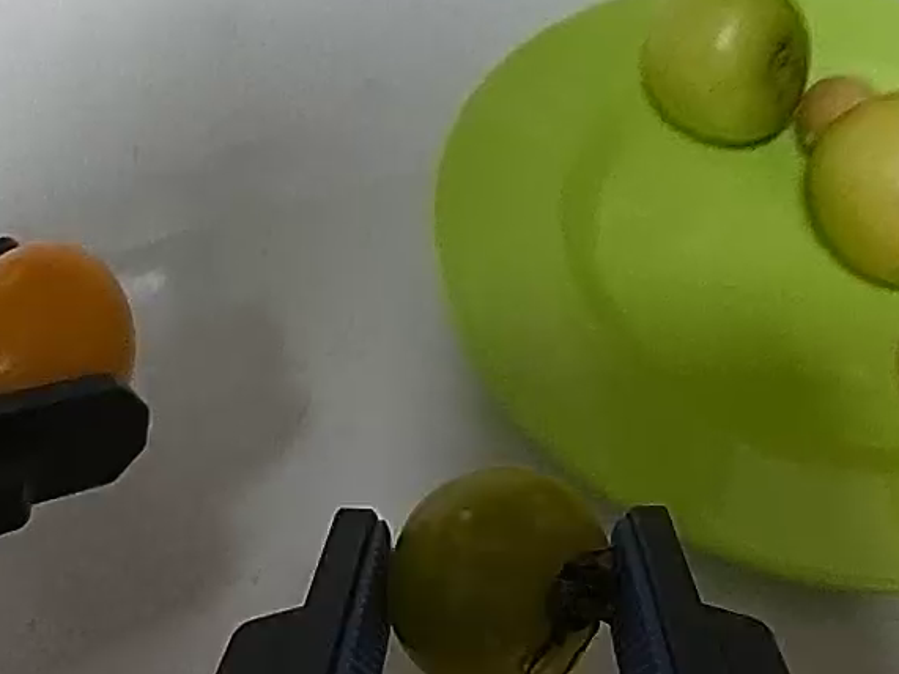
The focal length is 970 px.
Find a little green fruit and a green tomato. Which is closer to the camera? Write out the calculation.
Little green fruit: at (725, 46), depth ≈ 25.5 cm
Green tomato: at (488, 616), depth ≈ 10.6 cm
Comparison: 10.6 < 25.5
Answer: green tomato
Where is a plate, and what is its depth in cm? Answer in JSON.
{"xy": [646, 295], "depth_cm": 24.4}
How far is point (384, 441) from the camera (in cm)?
22.3
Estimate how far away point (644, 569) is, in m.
0.10
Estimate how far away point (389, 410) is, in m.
0.23
